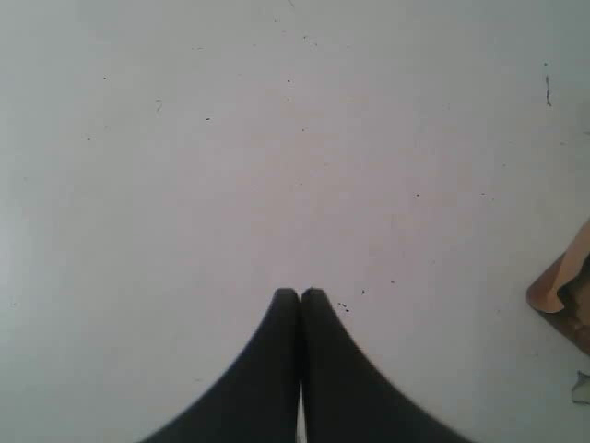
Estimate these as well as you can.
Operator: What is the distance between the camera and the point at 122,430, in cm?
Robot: About 28.2 cm.
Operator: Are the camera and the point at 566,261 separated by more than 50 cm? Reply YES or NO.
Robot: NO.
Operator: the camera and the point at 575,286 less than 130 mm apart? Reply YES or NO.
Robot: NO.
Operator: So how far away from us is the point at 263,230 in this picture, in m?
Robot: About 0.339 m.
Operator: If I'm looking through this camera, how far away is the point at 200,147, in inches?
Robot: About 15.6 in.
